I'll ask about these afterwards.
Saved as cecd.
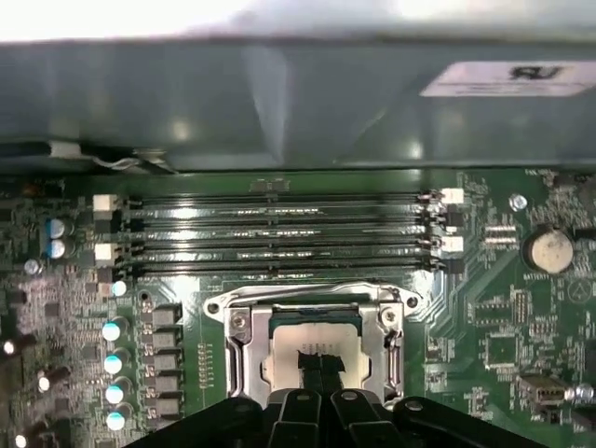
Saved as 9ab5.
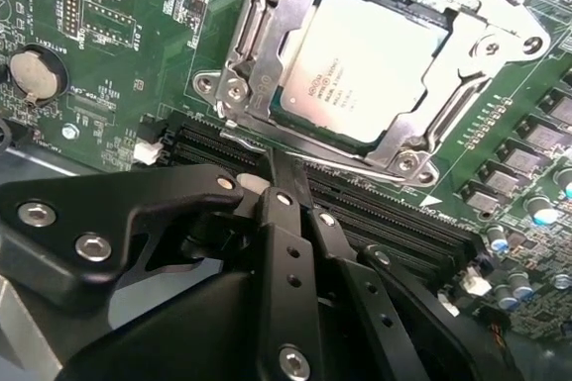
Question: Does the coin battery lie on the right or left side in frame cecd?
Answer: Right

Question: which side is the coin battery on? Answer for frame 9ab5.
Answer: Left

